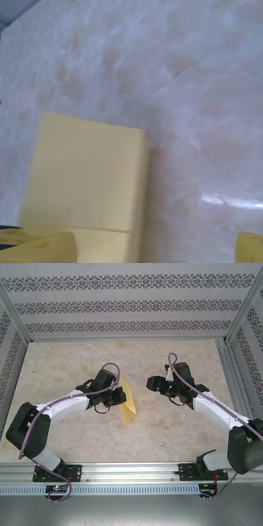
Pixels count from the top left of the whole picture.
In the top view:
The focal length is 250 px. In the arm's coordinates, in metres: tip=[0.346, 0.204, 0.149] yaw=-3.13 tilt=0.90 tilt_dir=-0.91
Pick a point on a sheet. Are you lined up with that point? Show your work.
Sheet: pixel (86, 180)
Where the gripper would land, going straight down: (257, 224)
Error right in the picture ≈ -0.117 m
Error up in the picture ≈ 0.037 m
Picture right, in the arm's axes = (cos(yaw), sin(yaw)) = (cos(-3.13), sin(-3.13)) = (-1.000, -0.012)
Picture up, in the arm's axes = (-sin(yaw), cos(yaw)) = (0.012, -1.000)
Move = error right × picture right + error up × picture up = -0.117 × (-1.000, -0.012) + 0.037 × (0.012, -1.000) = (0.117, -0.036) m
Goal = tip + move = (0.346, 0.204) + (0.117, -0.036) = (0.463, 0.168) m
Length of the move = √(0.117² + (-0.036)²) = 0.122 m
Lined up (within 0.02 m)? 0.122 ≥ 0.02, so no
